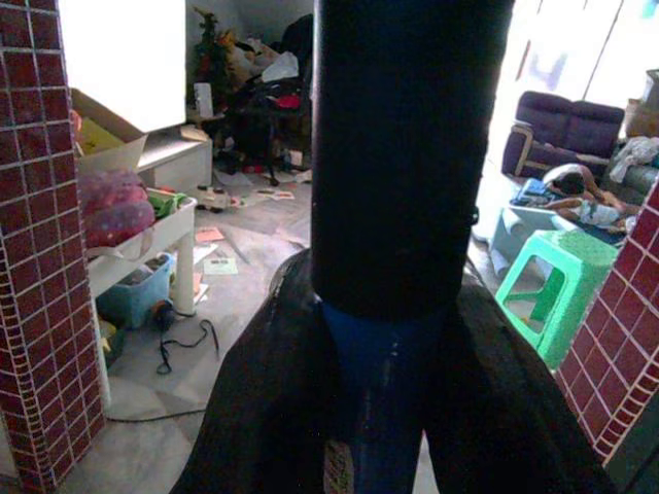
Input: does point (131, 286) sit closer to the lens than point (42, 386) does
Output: no
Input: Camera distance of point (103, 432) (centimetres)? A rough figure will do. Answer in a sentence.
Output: The range from the camera to point (103, 432) is 96 cm.
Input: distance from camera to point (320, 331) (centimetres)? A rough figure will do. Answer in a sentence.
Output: Along the camera's viewing axis, point (320, 331) is 7 cm out.
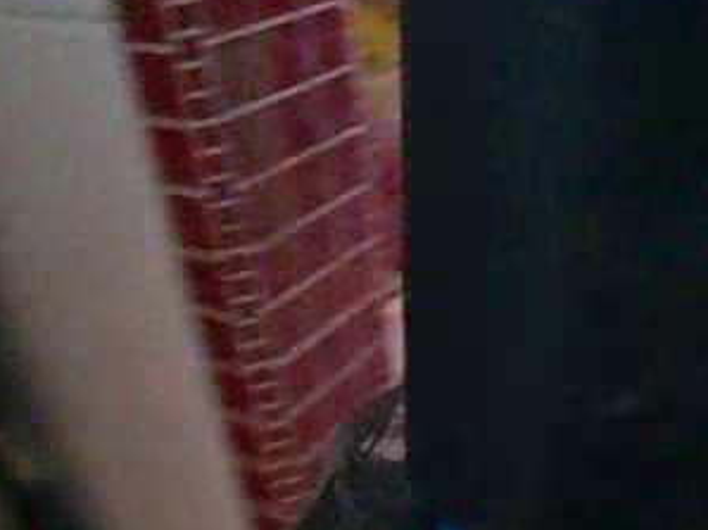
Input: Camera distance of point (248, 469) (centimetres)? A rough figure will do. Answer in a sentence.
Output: The range from the camera to point (248, 469) is 83 cm.
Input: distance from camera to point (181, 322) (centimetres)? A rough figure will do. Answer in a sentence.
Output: Along the camera's viewing axis, point (181, 322) is 82 cm out.
